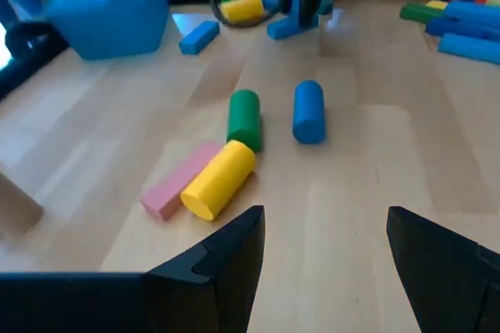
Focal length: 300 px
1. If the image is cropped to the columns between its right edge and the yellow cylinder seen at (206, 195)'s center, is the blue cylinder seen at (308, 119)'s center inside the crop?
yes
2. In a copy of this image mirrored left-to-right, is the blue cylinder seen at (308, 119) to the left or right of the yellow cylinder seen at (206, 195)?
left
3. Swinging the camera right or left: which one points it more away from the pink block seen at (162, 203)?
right
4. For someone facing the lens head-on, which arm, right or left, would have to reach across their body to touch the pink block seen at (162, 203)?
left
